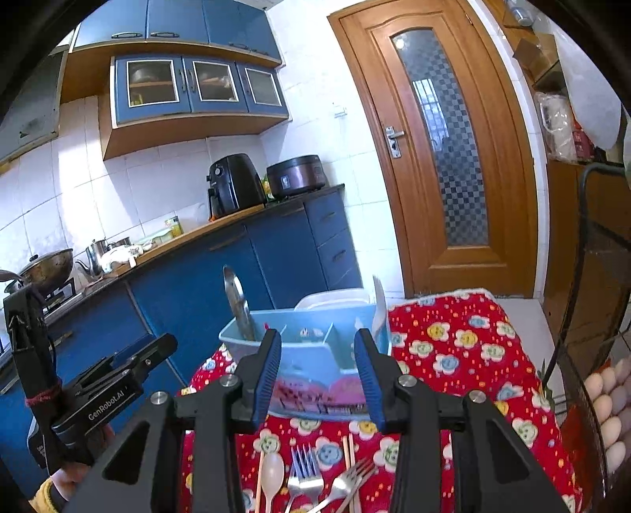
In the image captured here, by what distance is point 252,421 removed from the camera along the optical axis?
0.065 meters

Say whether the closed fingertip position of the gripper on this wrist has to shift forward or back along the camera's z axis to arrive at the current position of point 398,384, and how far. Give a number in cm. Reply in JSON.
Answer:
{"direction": "back", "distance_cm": 5.4}

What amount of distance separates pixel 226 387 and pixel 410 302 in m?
0.422

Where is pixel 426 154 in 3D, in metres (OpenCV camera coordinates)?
(0.582, -0.630, 1.073)

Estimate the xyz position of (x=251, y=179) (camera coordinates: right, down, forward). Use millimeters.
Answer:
(-310, -449, 1058)

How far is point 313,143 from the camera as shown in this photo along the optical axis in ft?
4.477

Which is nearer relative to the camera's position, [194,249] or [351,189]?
[194,249]

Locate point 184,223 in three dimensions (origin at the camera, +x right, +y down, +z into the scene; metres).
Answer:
(-0.679, -0.260, 1.095)

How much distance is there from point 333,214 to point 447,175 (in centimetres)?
68.0

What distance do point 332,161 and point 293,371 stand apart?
1387 mm

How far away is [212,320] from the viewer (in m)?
0.720

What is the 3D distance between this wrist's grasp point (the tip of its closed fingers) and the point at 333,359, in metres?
0.092

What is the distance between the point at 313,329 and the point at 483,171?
1.236 metres

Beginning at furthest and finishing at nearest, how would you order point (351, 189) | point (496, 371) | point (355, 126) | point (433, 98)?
point (351, 189) → point (355, 126) → point (433, 98) → point (496, 371)

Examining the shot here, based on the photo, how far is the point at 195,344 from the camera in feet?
2.171

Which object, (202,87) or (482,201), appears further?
(482,201)

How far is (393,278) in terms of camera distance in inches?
59.72

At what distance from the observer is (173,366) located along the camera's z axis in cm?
59.3

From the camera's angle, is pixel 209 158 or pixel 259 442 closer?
pixel 259 442

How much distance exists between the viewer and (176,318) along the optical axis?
0.615 m

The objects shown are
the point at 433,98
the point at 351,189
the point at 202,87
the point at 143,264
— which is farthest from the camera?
the point at 351,189

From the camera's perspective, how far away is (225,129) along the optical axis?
1158 millimetres

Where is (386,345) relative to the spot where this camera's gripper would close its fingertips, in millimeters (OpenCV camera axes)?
(70, 36, 102)

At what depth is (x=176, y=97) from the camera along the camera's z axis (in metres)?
0.709

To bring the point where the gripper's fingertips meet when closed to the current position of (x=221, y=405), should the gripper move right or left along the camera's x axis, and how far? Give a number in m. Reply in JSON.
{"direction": "left", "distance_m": 0.031}

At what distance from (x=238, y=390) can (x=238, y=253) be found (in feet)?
2.580

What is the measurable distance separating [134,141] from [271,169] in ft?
2.491
